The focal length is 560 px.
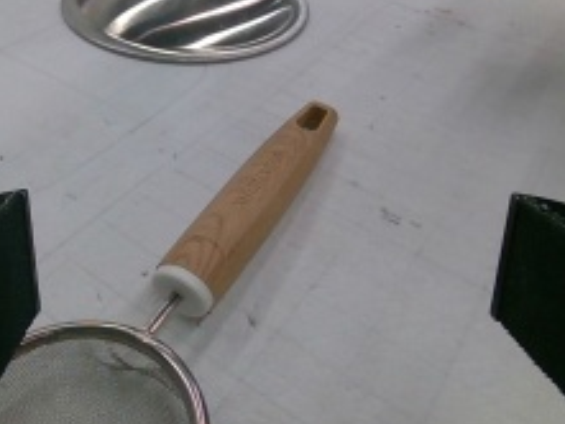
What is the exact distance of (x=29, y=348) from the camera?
14.9 cm

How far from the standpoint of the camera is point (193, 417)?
141mm

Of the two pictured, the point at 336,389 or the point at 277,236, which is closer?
the point at 336,389

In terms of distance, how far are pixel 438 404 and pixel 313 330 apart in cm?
4.1

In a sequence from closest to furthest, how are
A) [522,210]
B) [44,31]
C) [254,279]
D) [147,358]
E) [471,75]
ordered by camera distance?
[522,210] < [147,358] < [254,279] < [44,31] < [471,75]

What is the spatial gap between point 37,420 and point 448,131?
211mm

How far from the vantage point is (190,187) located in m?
0.217

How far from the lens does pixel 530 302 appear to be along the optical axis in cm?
9.3

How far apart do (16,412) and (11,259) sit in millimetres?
81

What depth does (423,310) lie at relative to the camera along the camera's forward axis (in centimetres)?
19.1

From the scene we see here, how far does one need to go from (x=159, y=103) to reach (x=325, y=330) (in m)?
0.136

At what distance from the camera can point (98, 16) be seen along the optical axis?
0.978ft

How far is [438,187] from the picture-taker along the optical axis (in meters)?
0.238

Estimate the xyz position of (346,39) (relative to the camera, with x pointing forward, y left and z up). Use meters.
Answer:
(0.321, -0.036, 0.099)

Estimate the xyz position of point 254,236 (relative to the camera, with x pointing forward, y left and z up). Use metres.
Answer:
(0.184, 0.010, -0.008)

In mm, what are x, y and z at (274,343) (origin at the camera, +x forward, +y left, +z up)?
(173, 3, -40)

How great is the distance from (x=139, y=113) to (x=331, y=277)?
11.8cm

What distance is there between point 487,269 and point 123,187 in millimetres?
137

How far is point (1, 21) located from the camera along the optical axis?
0.290 meters

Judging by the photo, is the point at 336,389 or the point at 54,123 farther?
the point at 54,123

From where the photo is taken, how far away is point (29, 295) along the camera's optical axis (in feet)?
0.300

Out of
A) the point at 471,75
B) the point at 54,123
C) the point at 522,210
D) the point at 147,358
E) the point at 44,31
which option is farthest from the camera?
the point at 471,75

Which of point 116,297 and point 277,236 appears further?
point 277,236
